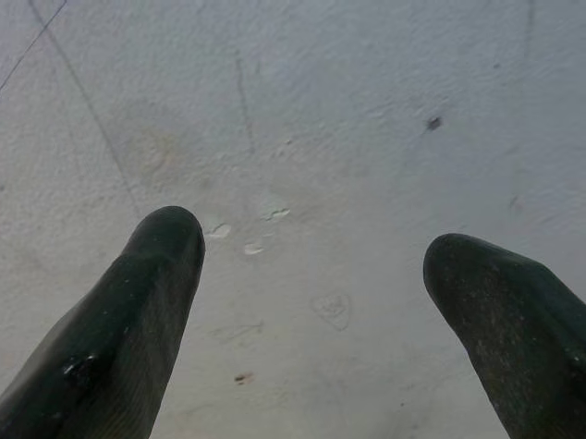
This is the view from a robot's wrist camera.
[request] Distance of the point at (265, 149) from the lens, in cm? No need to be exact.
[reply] 21
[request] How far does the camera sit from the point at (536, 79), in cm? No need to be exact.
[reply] 19
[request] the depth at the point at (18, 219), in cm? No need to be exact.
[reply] 22
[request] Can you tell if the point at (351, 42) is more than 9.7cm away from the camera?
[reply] Yep.
